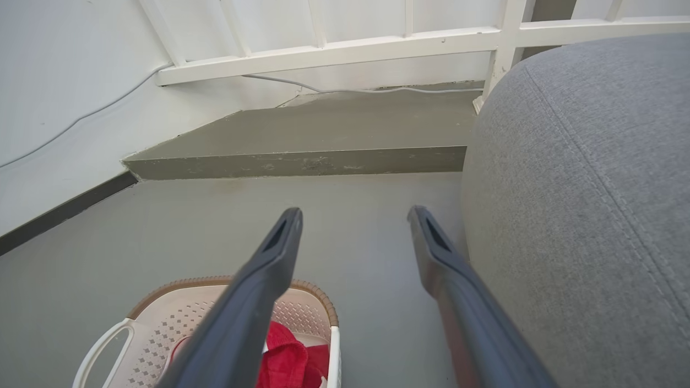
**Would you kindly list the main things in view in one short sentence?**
There is a basket holding red fabric, a grey upholstered piece of furniture, a low step, a white railing, a cable along the wall and two gripper fingers.

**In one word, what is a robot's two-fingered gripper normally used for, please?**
Grasping

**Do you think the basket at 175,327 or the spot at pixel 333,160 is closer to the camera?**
basket at 175,327

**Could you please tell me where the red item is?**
Inside the basket

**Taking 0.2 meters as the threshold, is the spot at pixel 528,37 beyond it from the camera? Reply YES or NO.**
YES

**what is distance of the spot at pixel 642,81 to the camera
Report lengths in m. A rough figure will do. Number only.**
0.19

